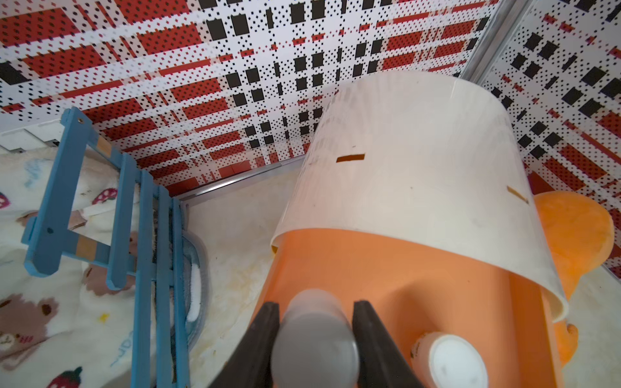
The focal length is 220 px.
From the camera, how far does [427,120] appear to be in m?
0.171

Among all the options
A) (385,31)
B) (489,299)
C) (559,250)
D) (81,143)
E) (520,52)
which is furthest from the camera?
(520,52)

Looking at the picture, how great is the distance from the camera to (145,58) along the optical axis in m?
0.274

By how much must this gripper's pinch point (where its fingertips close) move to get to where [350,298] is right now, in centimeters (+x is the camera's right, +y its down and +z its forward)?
(2.9, 3.0, 8.0)

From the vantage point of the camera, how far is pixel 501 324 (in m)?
0.161

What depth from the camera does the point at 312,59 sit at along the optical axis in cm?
36.1

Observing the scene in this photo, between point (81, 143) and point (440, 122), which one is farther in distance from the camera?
point (81, 143)

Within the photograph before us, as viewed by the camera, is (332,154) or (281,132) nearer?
(332,154)

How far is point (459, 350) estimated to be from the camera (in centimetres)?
12.7

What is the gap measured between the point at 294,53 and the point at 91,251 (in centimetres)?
34.1

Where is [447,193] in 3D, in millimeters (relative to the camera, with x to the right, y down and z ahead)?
(84, 1, 138)

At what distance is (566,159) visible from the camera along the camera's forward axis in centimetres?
40.7

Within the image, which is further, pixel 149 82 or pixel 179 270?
pixel 179 270

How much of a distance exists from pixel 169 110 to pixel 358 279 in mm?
354

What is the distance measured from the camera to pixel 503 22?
40.7cm

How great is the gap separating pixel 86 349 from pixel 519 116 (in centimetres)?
77.5

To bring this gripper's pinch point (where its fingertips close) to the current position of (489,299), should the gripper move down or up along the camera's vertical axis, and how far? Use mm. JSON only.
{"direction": "down", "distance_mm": 28}

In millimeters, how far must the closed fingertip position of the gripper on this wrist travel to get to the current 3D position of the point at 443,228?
86

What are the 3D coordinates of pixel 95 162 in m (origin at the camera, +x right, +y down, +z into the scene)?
(-0.250, -0.031, 0.249)

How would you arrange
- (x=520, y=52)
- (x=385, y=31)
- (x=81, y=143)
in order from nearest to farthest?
(x=81, y=143) → (x=385, y=31) → (x=520, y=52)

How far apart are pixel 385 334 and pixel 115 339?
313mm

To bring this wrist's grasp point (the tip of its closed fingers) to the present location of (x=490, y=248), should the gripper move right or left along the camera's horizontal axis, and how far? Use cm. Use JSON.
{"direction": "right", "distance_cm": 9.5}

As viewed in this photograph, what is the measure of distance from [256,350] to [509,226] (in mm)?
147

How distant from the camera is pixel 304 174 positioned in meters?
0.197

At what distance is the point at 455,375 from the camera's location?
122mm

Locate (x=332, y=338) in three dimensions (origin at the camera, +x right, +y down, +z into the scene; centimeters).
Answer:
(0.7, 5.3, 8.5)

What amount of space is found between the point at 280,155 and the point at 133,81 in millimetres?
266
